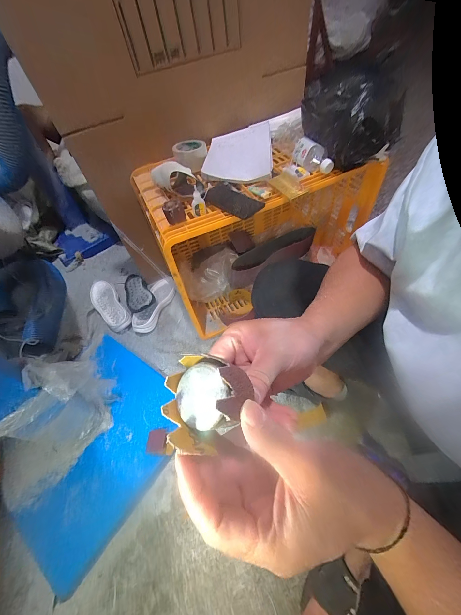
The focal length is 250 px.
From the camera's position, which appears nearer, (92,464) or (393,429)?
(393,429)

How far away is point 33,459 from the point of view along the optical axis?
28.42 inches

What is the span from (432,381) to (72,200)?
1487 millimetres

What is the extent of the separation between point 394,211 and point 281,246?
0.745m

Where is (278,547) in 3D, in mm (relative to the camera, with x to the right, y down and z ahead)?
(26, 127, 134)

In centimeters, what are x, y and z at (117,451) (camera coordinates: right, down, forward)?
(-32.3, 41.0, 72.2)

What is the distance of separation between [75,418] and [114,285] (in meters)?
0.650

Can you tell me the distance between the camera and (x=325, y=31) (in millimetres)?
1661

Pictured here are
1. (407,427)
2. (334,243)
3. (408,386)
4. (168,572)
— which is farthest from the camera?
(334,243)

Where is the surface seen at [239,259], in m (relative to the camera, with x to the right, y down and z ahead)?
(0.034, -0.182, 0.950)

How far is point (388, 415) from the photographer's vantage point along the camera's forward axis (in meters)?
0.505

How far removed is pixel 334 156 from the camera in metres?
0.607

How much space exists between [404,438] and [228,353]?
45.6 centimetres

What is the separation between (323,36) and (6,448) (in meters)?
2.685

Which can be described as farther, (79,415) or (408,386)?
(79,415)

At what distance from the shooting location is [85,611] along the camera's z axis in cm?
56.9

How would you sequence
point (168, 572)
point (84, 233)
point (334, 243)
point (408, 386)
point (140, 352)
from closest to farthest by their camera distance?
point (408, 386)
point (168, 572)
point (140, 352)
point (334, 243)
point (84, 233)

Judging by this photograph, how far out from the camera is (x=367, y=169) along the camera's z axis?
71.9 centimetres

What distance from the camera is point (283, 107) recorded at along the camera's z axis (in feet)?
4.163

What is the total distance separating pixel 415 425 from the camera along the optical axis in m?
0.473

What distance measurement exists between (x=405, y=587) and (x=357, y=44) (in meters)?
2.793

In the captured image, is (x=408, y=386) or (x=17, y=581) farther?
(x=17, y=581)

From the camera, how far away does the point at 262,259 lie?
1008 mm
